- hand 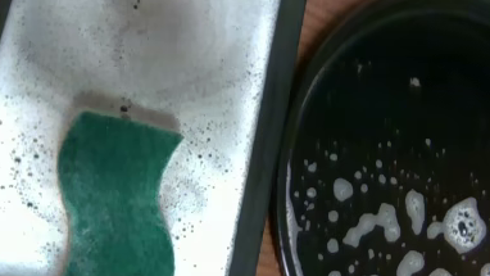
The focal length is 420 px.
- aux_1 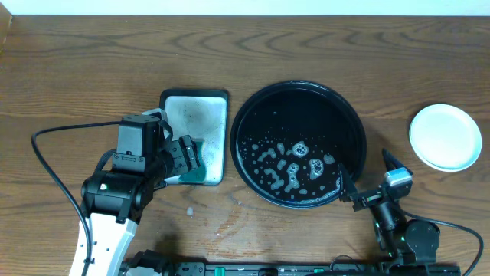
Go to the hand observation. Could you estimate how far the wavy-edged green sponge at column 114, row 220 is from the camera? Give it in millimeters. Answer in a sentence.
The scene depth at the wavy-edged green sponge at column 114, row 220 is 230 mm.

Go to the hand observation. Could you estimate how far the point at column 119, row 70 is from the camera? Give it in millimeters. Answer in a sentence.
The camera's distance to the point at column 119, row 70 comes out to 264 mm.

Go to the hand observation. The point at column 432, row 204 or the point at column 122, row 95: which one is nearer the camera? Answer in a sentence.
When the point at column 432, row 204 and the point at column 122, row 95 are compared by distance to the camera, the closer is the point at column 122, row 95.

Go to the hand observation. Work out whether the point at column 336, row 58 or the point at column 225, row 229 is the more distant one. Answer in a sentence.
Of the point at column 336, row 58 and the point at column 225, row 229, the one sitting further away is the point at column 336, row 58.

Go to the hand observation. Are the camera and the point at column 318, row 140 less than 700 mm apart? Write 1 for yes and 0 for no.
1

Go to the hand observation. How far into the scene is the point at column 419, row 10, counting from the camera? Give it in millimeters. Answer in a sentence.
The range from the camera to the point at column 419, row 10 is 372 mm.

